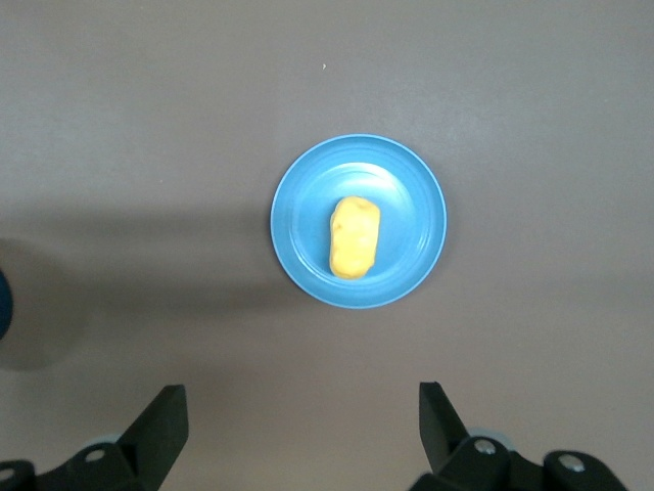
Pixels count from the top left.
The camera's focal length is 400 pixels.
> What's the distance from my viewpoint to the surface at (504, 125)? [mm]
438 mm
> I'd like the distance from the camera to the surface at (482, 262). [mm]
468 mm
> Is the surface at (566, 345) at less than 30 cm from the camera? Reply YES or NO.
NO
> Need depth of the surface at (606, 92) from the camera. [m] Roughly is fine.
0.43 m
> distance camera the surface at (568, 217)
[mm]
455 mm
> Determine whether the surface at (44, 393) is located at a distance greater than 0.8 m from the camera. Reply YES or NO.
NO
